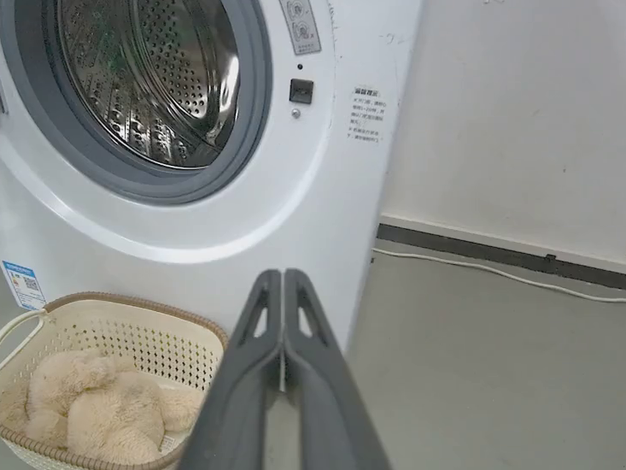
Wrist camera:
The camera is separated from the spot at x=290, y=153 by 45 cm.
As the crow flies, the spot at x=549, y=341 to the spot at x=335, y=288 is 57 cm.
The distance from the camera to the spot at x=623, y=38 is 77 cm.
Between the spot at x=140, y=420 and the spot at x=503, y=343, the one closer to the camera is the spot at x=140, y=420.
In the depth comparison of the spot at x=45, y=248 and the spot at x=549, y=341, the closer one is the spot at x=45, y=248.
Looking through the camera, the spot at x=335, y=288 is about 51 cm away.
